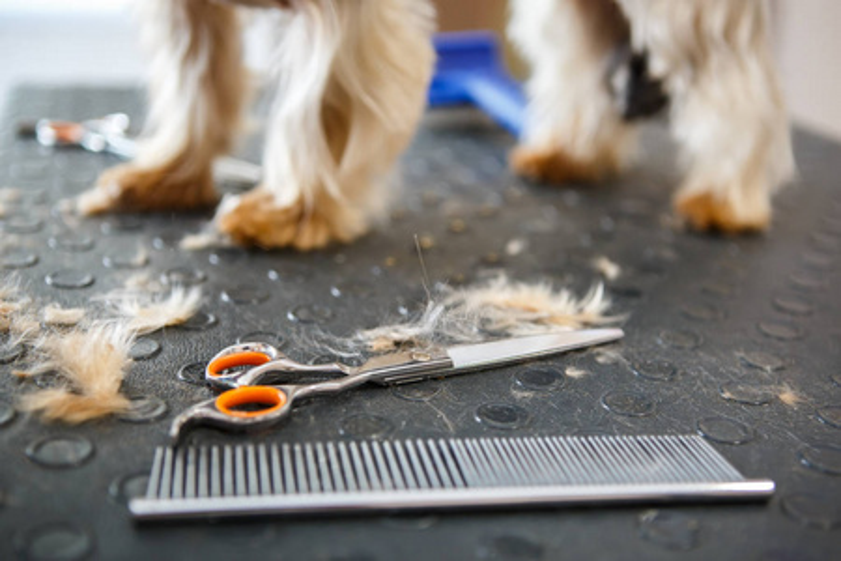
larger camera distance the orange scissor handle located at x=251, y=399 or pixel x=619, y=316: pixel x=619, y=316
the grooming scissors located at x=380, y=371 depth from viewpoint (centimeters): 42.1
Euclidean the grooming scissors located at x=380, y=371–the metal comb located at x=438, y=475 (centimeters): 5.6
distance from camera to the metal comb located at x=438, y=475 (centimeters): 37.6
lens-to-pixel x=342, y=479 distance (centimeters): 37.2
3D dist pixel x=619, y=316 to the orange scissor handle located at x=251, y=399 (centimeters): 16.7
